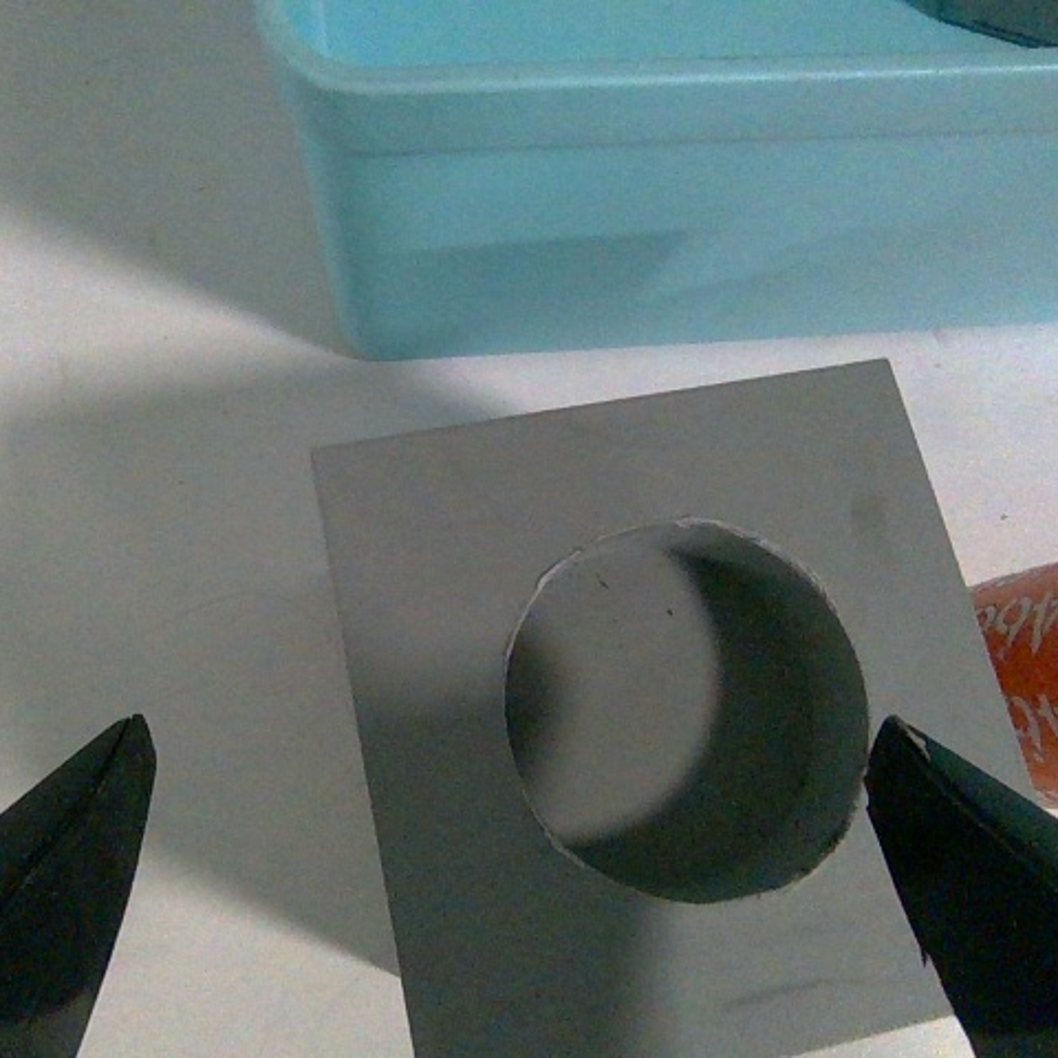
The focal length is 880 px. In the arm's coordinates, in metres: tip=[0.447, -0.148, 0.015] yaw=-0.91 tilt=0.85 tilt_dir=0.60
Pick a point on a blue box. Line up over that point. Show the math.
Blue box: pixel (549, 175)
Spot straight below the gripper: (473, 739)
Error right in the picture: about 0.011 m
Error up in the picture: about 0.085 m
Picture right, in the arm's axes = (cos(yaw), sin(yaw)) = (cos(-0.91), sin(-0.91)) = (0.614, -0.790)
Picture up, in the arm's axes = (-sin(yaw), cos(yaw)) = (0.790, 0.614)
Move = error right * picture right + error up * picture up = 0.011 * (0.614, -0.790) + 0.085 * (0.790, 0.614) = (0.074, 0.043) m
New position = tip + move = (0.447, -0.148) + (0.074, 0.043) = (0.521, -0.105) m
Length of the move = sqrt(0.074^2 + 0.043^2) = 0.086 m
Lined up before the move (within 0.02 m)? 0.086 >= 0.02, so no
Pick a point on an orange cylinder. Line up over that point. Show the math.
Orange cylinder: pixel (1048, 618)
Spot straight below the gripper: (473, 739)
Error right in the picture: about 0.100 m
Error up in the picture: about 0.024 m
Picture right, in the arm's axes = (cos(yaw), sin(yaw)) = (cos(-0.91), sin(-0.91)) = (0.614, -0.790)
Picture up, in the arm's axes = (-sin(yaw), cos(yaw)) = (0.790, 0.614)
Move = error right * picture right + error up * picture up = 0.100 * (0.614, -0.790) + 0.024 * (0.790, 0.614) = (0.080, -0.064) m
New position = tip + move = (0.447, -0.148) + (0.080, -0.064) = (0.527, -0.212) m
Length of the move = sqrt(0.080^2 + (-0.064)^2) = 0.102 m
Lined up before the move (within 0.02 m)? 0.102 >= 0.02, so no
